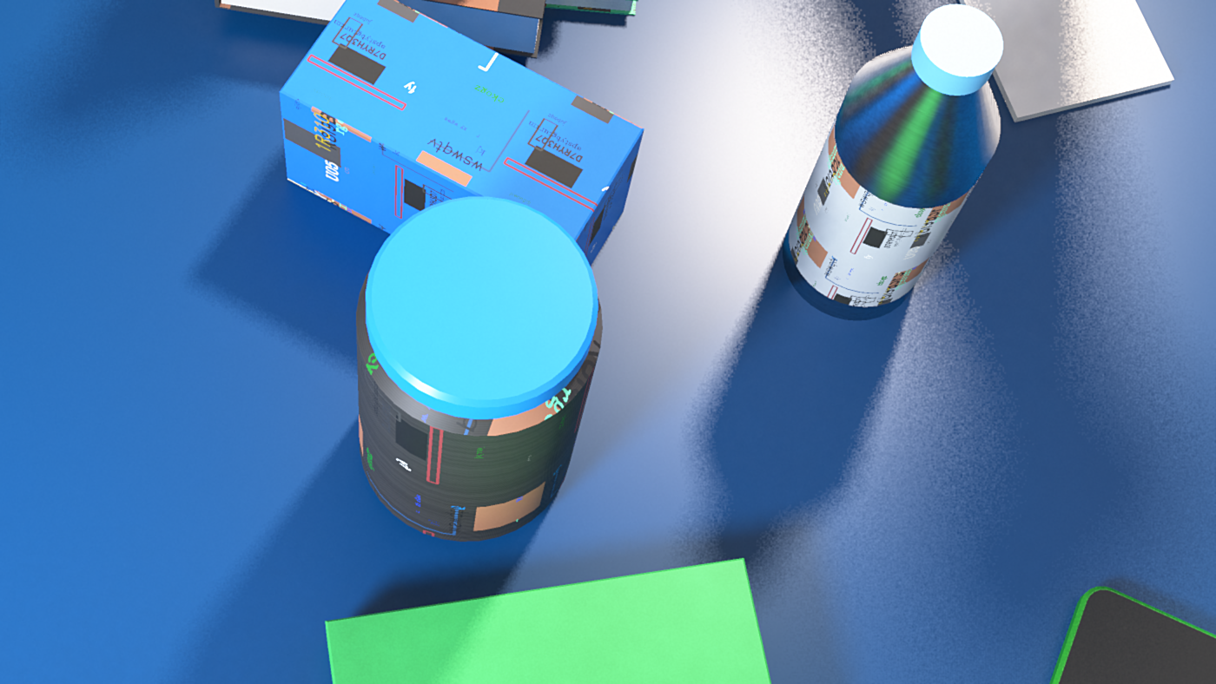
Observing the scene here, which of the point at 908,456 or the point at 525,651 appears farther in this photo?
the point at 908,456

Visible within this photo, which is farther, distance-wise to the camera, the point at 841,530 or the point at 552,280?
the point at 841,530

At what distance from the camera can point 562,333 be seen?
658mm

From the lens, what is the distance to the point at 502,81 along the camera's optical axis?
0.778 metres

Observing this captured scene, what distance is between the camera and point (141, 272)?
0.809 meters

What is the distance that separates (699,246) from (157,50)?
0.255m

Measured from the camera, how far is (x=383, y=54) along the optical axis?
0.777 metres

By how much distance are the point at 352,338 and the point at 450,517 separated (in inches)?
4.11

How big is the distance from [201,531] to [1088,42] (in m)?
0.463

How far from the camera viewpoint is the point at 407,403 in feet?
2.169

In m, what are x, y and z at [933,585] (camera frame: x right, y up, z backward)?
(0.134, -0.100, -0.792)

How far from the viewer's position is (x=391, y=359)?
2.128 ft

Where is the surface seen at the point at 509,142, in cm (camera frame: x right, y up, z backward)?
(-3.9, 7.9, -76.7)

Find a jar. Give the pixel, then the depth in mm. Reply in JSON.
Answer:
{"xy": [474, 365], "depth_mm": 650}

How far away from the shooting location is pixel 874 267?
78.8 cm

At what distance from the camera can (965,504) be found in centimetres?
80.8

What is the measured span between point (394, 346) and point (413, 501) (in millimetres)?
109

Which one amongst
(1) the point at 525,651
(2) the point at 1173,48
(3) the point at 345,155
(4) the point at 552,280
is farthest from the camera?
(2) the point at 1173,48
